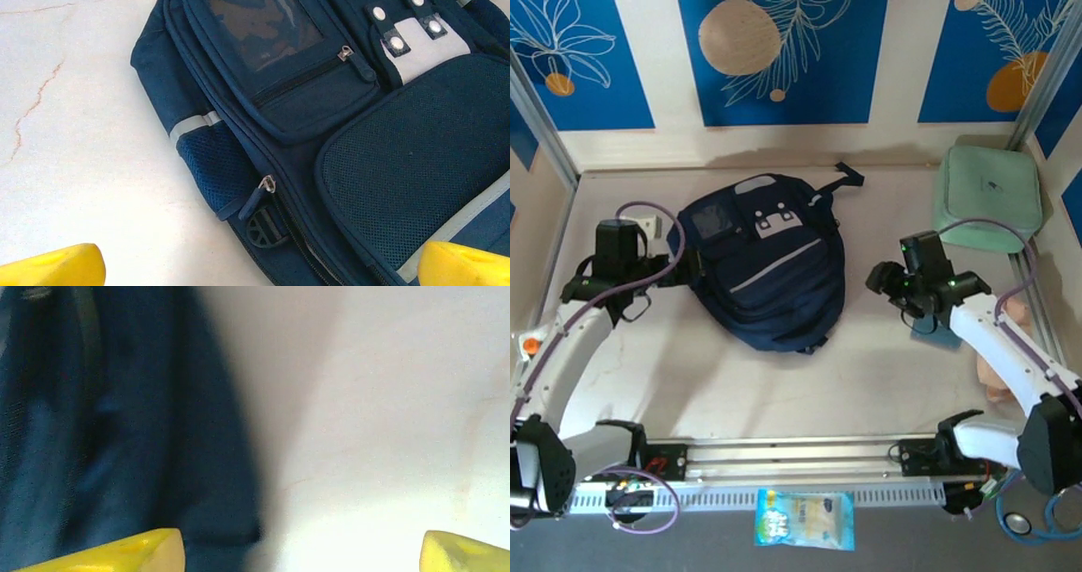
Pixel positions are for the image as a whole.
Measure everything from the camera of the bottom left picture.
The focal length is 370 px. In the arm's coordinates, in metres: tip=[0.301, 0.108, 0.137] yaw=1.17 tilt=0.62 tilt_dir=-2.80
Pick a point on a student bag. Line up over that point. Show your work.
Student bag: pixel (95, 399)
Where the gripper would land: (399, 473)
Gap right in the image ~ -0.142 m
Gap up in the image ~ 0.040 m
Image right, in the arm's axes = (cos(yaw), sin(yaw)) = (cos(1.17), sin(1.17)) = (0.390, 0.921)
Image up, in the arm's axes = (-sin(yaw), cos(yaw)) = (-0.921, 0.390)
Move = gap right * image right + gap up * image up = -0.142 * (0.390, 0.921) + 0.040 * (-0.921, 0.390) = (-0.092, -0.115) m
New position = tip + move = (0.301, 0.108) + (-0.092, -0.115) = (0.209, -0.007) m
Length of the move = sqrt((-0.092)**2 + (-0.115)**2) = 0.147 m
Lined up to begin with (within 0.02 m)? 0.147 >= 0.02, so no
